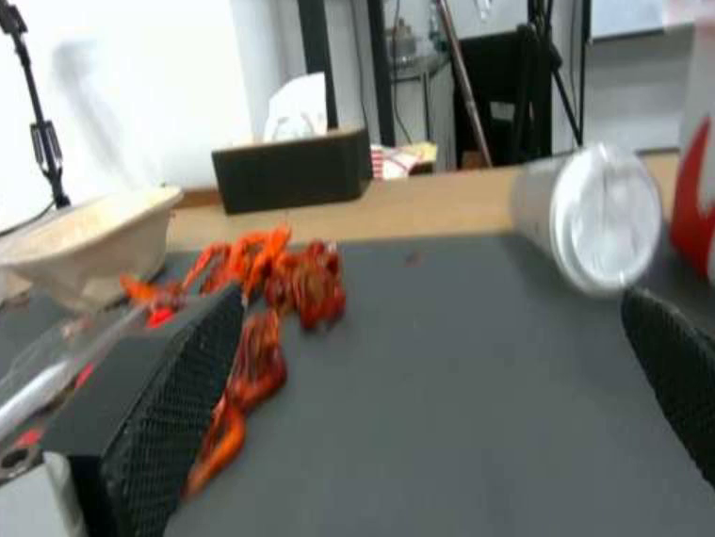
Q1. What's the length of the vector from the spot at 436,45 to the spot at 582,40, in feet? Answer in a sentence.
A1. The Euclidean distance from the spot at 436,45 to the spot at 582,40 measures 2.5 ft.

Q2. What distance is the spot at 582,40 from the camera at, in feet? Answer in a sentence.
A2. The estimated depth of the spot at 582,40 from the camera is 7.0 ft.

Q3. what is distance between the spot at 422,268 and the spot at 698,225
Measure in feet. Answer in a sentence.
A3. The estimated distance from the spot at 698,225 to the spot at 422,268 is 0.8 ft.

